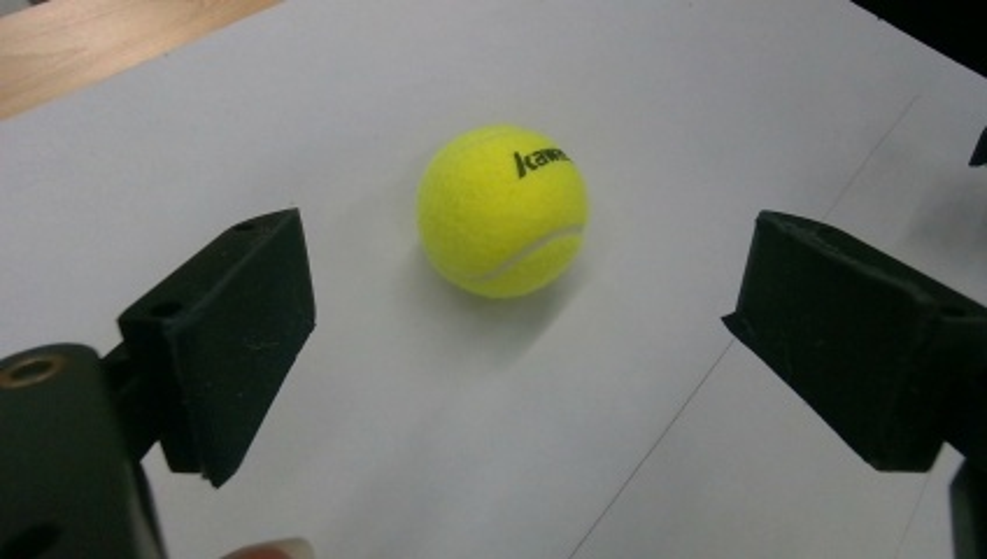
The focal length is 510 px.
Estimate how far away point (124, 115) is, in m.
0.238
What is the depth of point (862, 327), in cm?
7.2
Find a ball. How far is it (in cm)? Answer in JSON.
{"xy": [501, 210], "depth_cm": 16.7}
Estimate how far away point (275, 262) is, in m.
0.085
